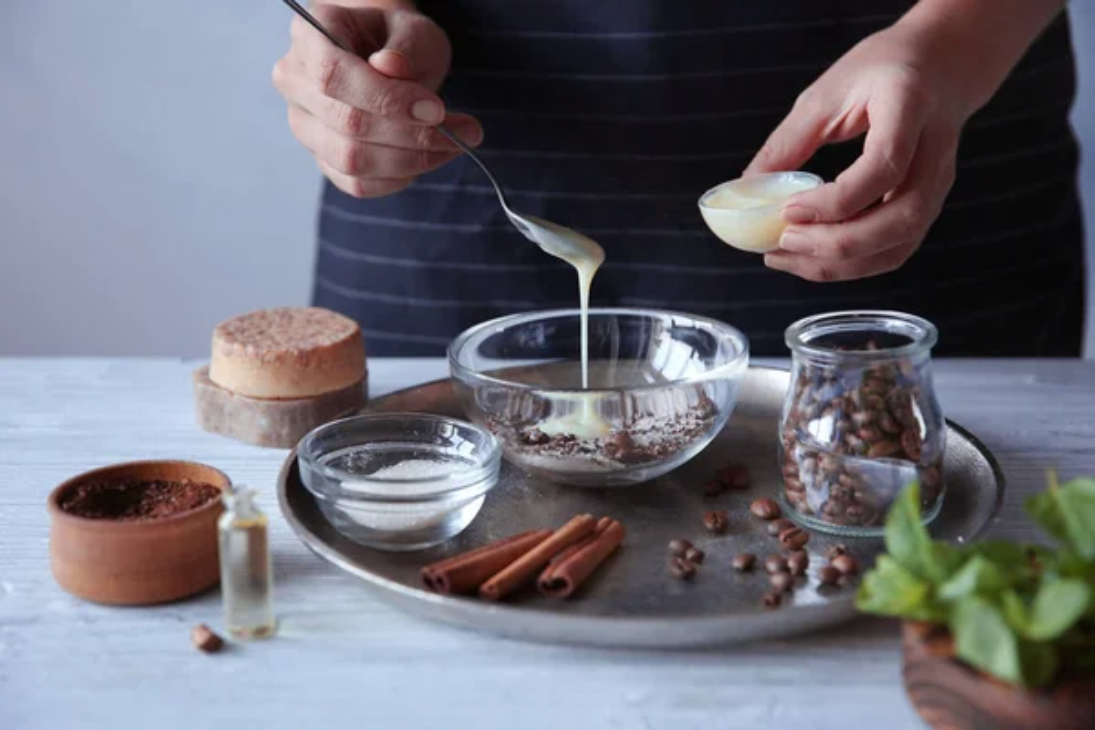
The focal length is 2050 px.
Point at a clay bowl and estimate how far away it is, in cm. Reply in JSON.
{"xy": [137, 541], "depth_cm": 90.8}
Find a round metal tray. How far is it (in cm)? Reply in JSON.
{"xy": [650, 526], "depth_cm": 98.1}
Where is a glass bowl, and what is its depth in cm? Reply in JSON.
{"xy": [621, 393], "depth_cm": 98.1}
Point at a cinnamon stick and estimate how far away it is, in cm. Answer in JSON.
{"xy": [479, 563], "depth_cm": 91.0}
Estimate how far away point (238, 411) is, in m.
1.122
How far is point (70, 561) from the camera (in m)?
0.919
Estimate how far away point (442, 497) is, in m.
0.938
